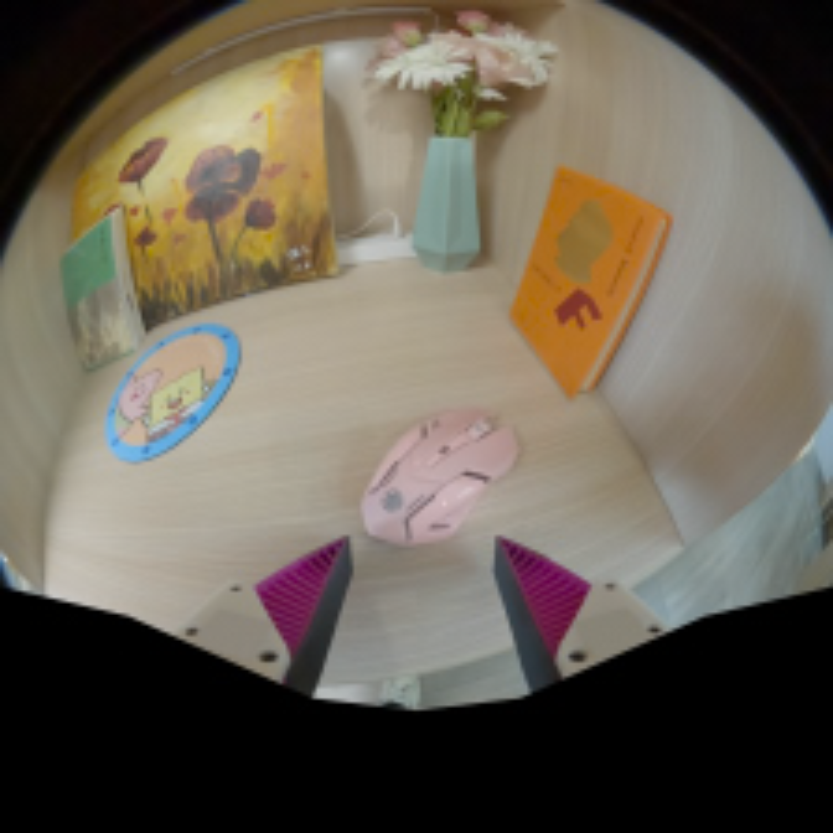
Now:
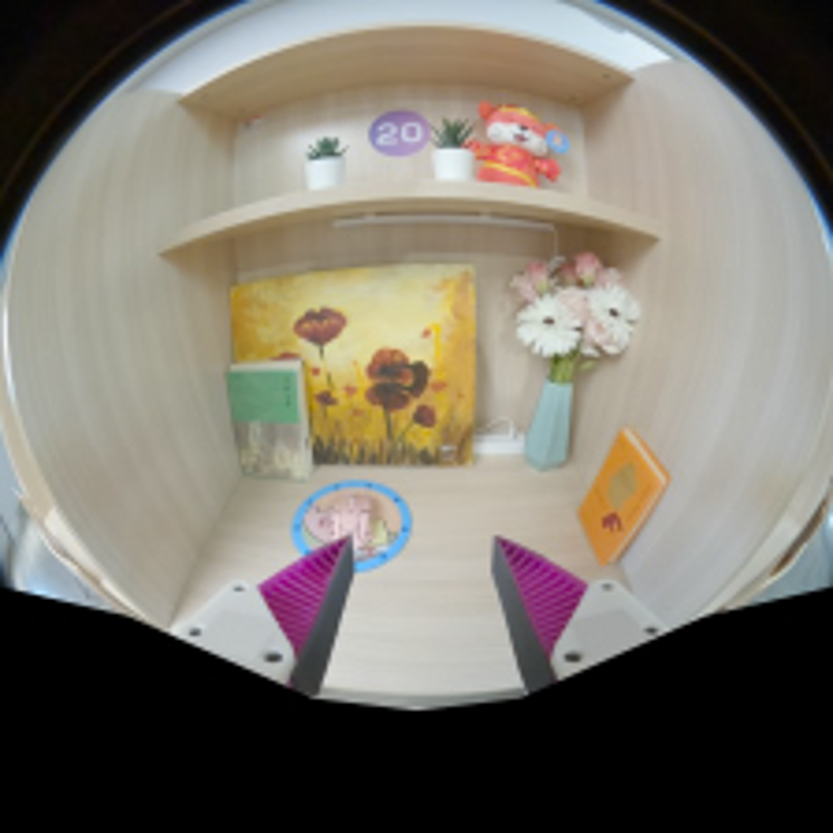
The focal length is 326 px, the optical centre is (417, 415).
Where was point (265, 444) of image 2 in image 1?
[92, 322]
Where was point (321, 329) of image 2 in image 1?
[142, 163]
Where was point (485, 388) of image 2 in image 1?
[353, 179]
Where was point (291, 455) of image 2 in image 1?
[114, 322]
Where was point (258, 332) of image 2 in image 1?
[90, 203]
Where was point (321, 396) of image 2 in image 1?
[140, 236]
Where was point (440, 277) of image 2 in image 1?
[278, 63]
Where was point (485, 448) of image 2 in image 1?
[358, 253]
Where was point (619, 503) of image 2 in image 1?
[584, 271]
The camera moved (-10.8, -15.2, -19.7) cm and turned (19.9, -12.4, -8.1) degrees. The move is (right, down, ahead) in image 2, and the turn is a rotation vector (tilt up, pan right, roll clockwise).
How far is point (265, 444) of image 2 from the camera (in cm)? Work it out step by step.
Match in image 1: (92, 322)
Lens distortion: too large to triangulate
Depth by eye ≈ 62.4 cm
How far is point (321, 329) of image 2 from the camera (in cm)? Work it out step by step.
Match in image 1: (142, 163)
Lens distortion: too large to triangulate
Depth by eye ≈ 58.8 cm
